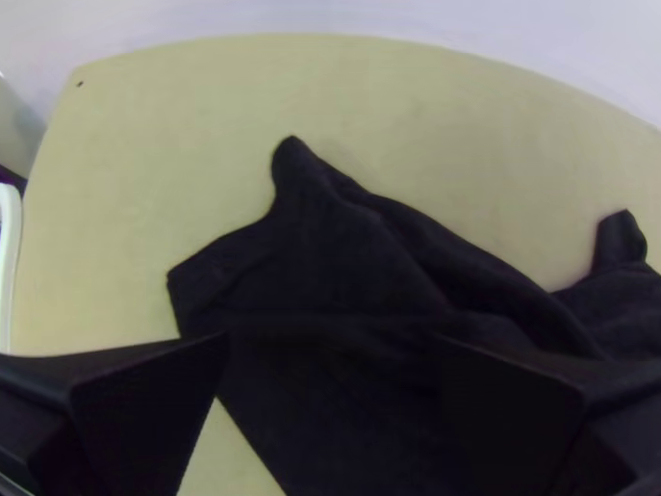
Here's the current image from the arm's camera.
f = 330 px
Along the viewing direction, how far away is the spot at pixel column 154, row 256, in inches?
6.9
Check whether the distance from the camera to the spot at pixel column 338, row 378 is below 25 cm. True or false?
True.
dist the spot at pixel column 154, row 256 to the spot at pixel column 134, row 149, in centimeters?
8.0
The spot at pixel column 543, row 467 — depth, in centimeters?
4.3
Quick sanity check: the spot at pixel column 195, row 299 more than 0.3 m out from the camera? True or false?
False.
